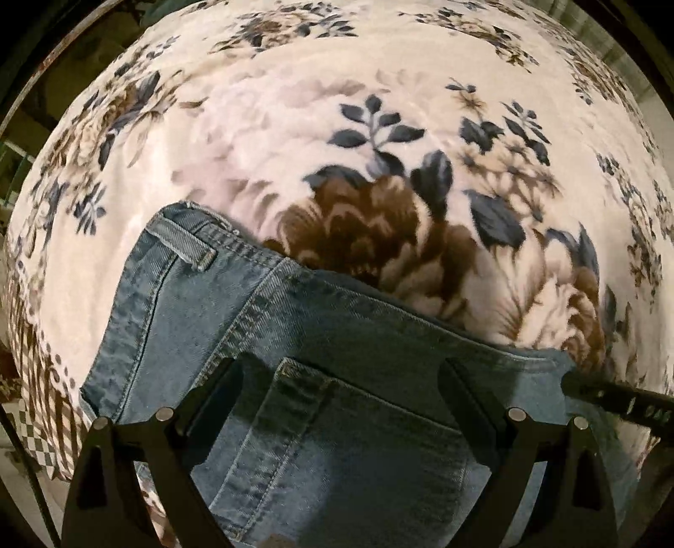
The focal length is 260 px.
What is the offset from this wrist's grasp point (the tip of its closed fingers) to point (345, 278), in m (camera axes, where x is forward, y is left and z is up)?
(0.005, -0.005, 0.039)

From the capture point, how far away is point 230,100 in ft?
0.552

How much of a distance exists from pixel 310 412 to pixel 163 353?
8.1 centimetres

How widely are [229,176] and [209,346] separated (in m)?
0.114

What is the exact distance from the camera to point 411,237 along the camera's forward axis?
143 millimetres

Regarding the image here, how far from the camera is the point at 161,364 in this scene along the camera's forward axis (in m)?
0.108

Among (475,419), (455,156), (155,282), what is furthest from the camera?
(455,156)

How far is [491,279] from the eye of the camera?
0.138m

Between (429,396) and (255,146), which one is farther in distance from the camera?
(255,146)

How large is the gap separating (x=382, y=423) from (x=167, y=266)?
132mm

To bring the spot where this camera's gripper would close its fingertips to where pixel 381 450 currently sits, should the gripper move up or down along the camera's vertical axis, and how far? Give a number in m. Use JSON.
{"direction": "down", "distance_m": 0.043}

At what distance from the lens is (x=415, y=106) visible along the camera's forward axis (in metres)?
0.163

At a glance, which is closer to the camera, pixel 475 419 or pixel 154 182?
pixel 475 419

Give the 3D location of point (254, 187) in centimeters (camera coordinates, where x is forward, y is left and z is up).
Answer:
(15.3, 5.3, 6.4)

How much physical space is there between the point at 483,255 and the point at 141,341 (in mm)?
204

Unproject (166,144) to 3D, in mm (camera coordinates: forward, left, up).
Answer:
(162, 148, 122)

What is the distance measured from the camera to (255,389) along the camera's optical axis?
110 mm

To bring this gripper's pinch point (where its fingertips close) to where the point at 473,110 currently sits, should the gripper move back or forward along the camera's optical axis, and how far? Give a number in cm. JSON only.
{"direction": "forward", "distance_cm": 3.3}

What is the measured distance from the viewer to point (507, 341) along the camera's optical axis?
0.132 meters

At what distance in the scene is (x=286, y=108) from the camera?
163 mm

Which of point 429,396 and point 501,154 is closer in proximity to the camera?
point 429,396

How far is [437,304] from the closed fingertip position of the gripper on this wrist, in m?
0.062

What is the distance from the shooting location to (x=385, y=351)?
118 mm

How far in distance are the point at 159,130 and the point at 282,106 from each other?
12.5cm

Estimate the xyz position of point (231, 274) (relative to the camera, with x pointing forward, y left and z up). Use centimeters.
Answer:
(11.6, 5.1, 0.5)

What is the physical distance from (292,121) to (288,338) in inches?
6.00

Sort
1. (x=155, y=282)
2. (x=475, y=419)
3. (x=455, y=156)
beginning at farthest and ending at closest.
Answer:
1. (x=455, y=156)
2. (x=155, y=282)
3. (x=475, y=419)
